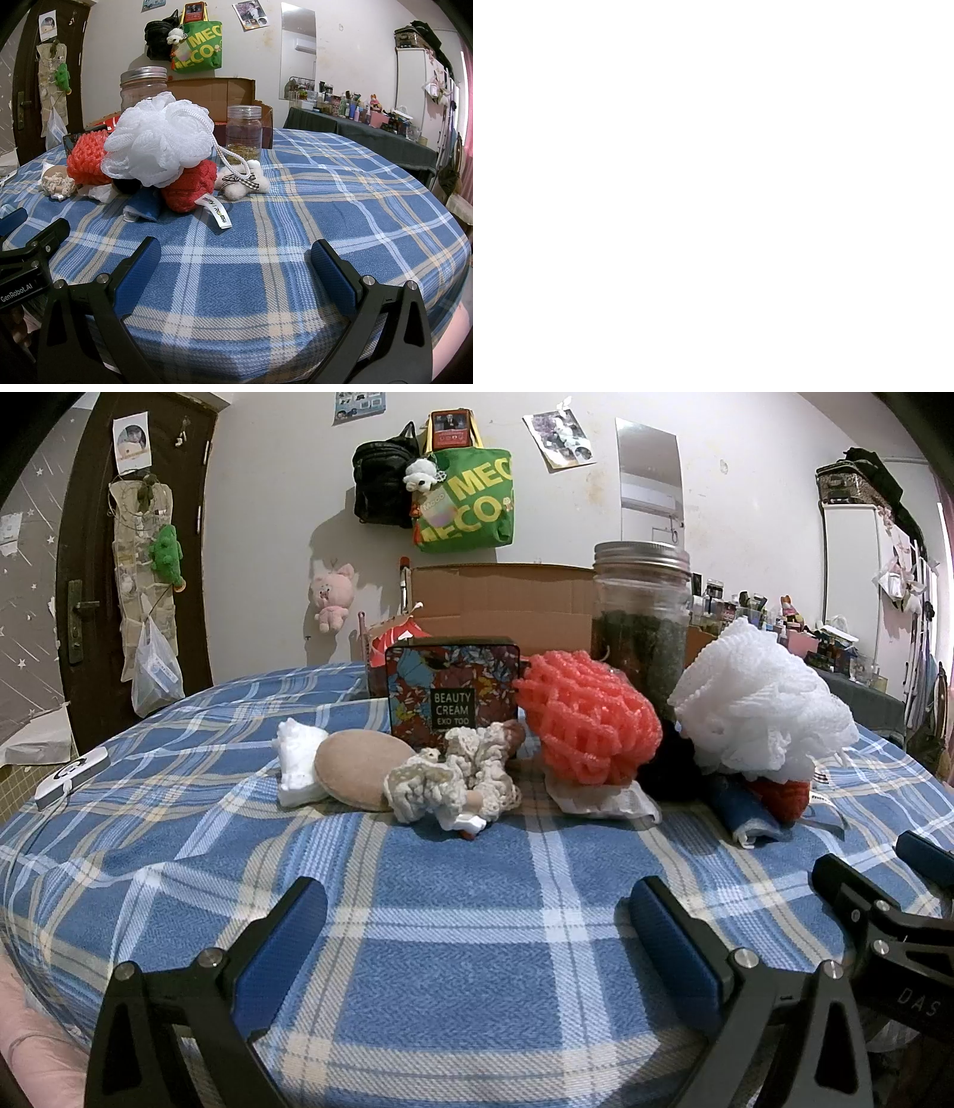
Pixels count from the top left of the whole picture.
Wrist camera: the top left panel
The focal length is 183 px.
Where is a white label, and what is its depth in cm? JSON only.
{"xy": [217, 214], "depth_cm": 12.7}
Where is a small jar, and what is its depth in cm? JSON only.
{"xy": [243, 133], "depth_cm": 20.4}
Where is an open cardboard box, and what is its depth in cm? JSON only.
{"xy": [219, 91], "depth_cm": 47.9}
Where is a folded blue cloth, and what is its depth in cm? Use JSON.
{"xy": [144, 207], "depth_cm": 13.3}
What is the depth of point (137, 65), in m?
1.050
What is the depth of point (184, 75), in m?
1.134
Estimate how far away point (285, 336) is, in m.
0.062
